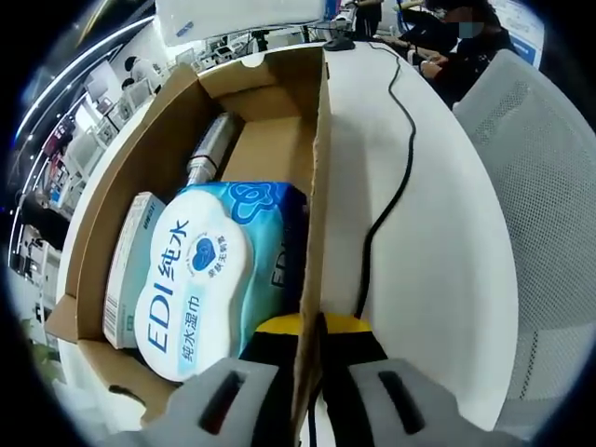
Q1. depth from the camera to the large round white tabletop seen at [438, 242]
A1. 12.8 centimeters

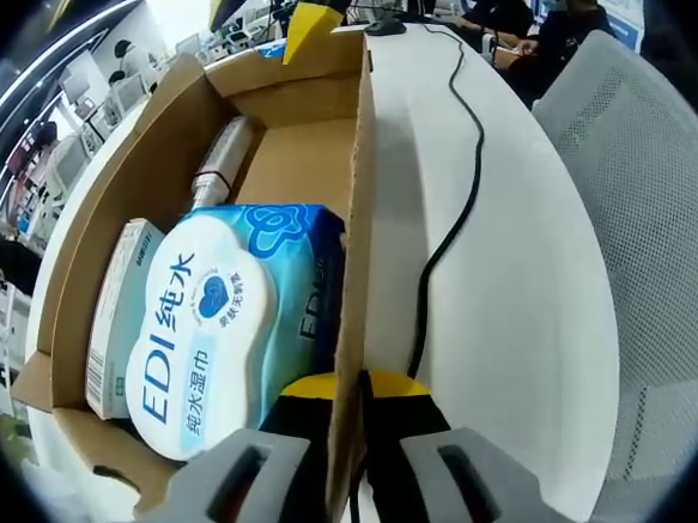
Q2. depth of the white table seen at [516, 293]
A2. 12.4 centimeters

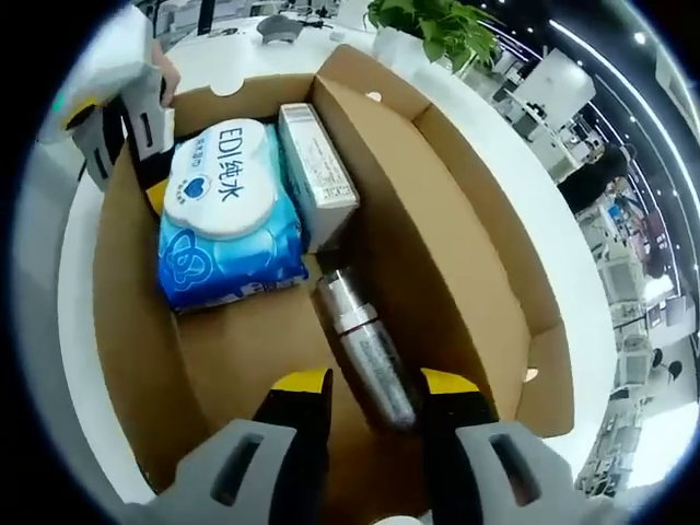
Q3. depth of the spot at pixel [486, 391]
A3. 8.8 centimeters

